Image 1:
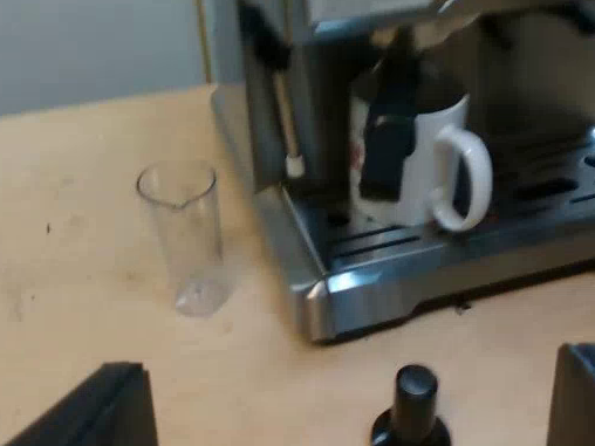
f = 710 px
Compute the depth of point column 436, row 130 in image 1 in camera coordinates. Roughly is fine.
46 cm
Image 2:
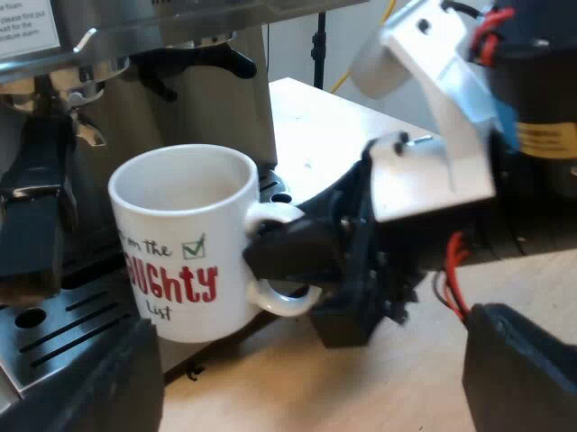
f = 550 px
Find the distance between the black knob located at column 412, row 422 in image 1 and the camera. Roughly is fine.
40 cm
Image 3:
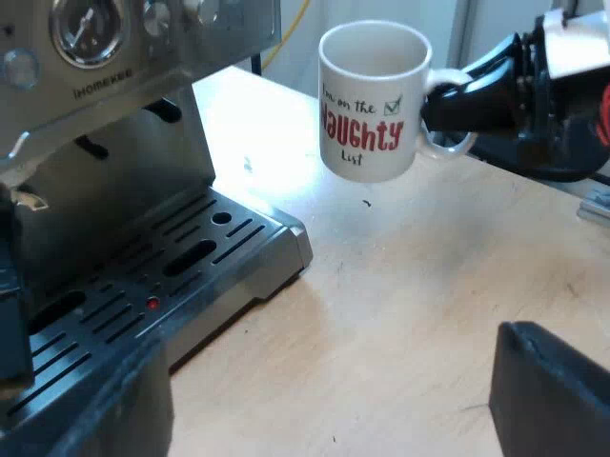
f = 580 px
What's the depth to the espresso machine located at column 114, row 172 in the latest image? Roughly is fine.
48 cm
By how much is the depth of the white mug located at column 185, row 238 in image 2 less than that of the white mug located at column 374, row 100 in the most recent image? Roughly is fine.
11 cm
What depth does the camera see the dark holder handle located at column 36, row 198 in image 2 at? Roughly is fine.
22 cm
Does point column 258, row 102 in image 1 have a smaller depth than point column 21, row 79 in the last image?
no
